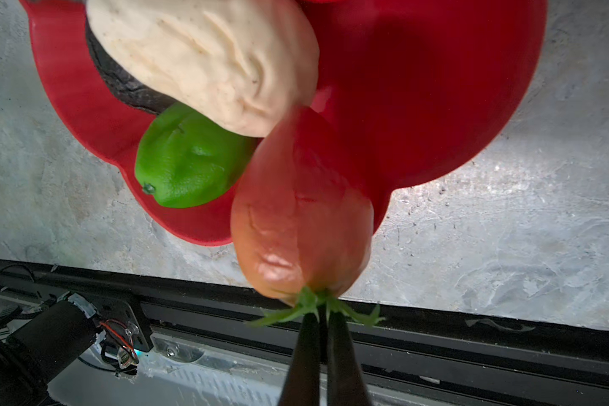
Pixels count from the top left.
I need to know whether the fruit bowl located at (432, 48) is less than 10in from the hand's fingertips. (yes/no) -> Yes.
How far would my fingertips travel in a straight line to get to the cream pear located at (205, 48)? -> ~3.9in.
